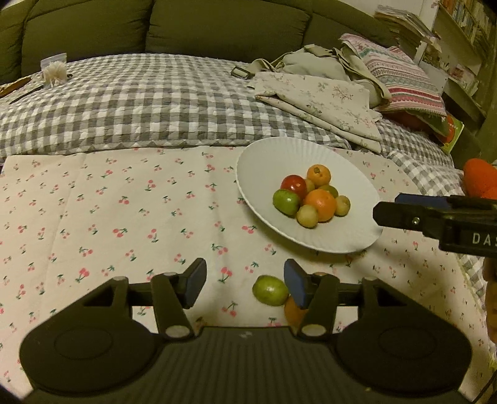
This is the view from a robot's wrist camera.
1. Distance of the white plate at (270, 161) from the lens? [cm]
33.1 cm
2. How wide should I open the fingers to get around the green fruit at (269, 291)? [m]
0.034 m
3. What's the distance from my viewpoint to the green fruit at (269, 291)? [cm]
20.4 cm
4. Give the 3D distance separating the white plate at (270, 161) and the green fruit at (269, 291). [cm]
19.3 cm
